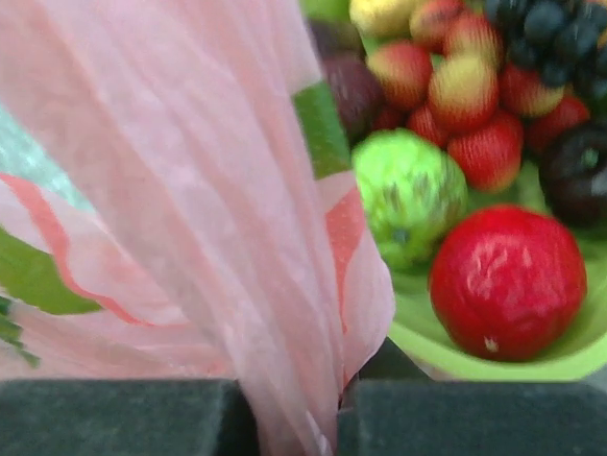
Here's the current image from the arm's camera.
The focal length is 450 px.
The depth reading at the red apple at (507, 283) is 0.195 m.
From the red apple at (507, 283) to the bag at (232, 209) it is 0.152 m.
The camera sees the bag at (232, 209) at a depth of 0.067 m.
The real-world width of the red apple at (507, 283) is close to 0.072 m.
